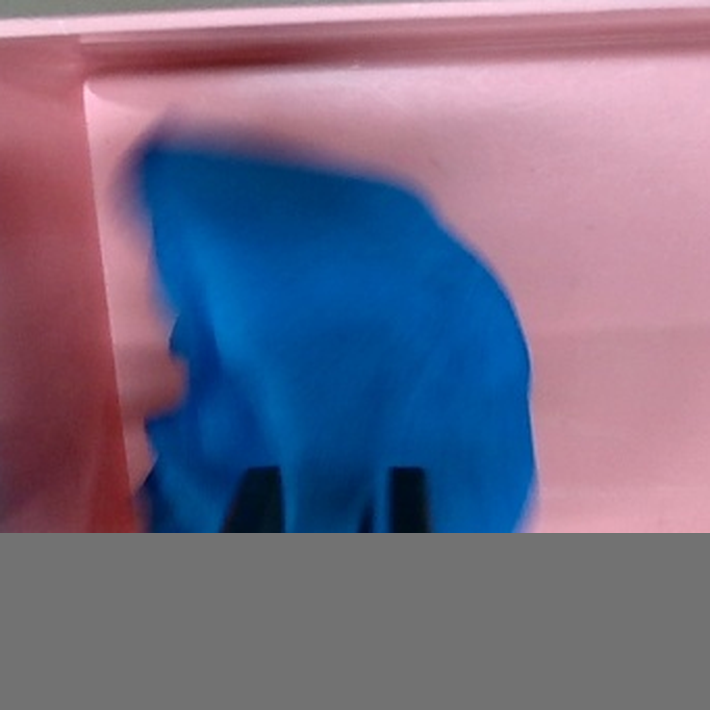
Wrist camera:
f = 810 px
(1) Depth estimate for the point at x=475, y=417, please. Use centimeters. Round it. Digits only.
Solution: 21
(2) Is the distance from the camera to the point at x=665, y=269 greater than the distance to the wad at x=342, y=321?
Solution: yes
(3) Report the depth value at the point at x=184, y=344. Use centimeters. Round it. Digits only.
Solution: 25
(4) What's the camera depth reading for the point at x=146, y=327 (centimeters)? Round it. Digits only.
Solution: 30
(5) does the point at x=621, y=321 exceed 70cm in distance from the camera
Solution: no
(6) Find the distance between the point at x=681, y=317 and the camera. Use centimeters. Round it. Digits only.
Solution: 29
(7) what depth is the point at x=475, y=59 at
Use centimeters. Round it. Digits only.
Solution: 27
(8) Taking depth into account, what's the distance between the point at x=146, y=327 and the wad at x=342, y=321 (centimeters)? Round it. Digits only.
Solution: 12
